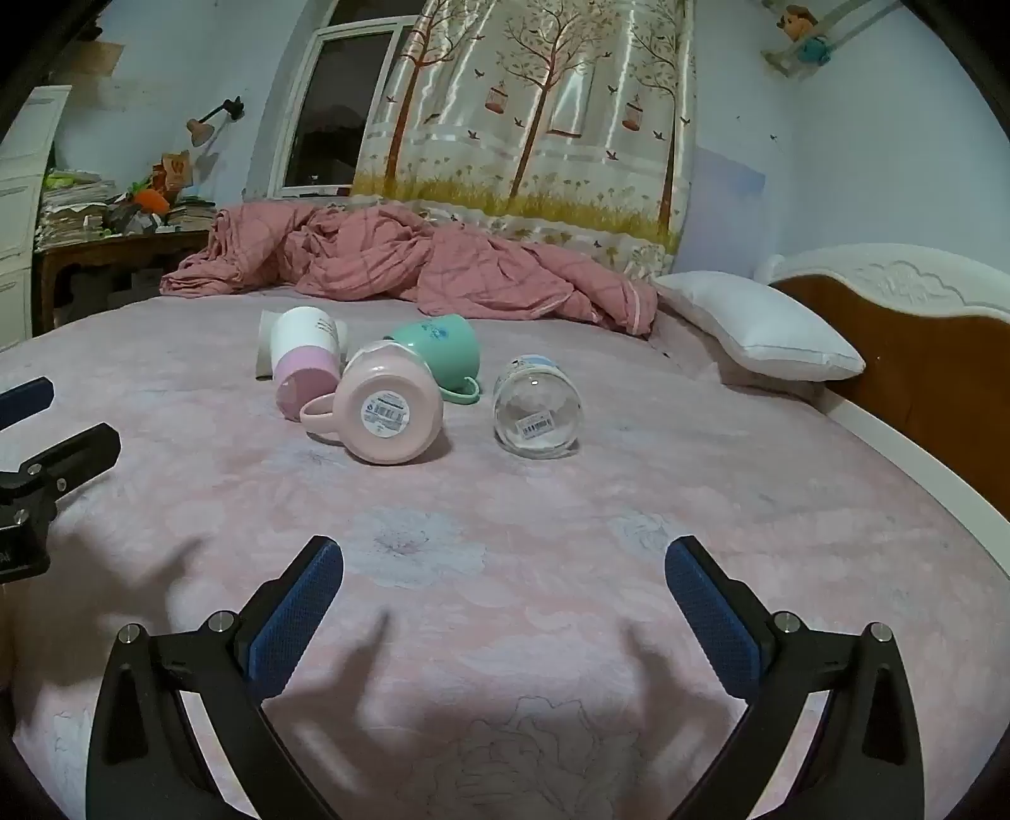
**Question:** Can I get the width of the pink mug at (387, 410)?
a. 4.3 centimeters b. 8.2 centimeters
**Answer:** b

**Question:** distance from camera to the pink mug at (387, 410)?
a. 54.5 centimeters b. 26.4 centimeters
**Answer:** b

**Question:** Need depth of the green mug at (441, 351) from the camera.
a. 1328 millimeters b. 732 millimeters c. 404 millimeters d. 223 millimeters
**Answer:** c

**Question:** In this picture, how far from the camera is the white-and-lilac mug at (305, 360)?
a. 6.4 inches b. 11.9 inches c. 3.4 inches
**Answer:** b

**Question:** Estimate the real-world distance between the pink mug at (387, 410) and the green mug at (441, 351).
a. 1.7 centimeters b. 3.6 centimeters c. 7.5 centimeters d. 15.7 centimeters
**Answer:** d

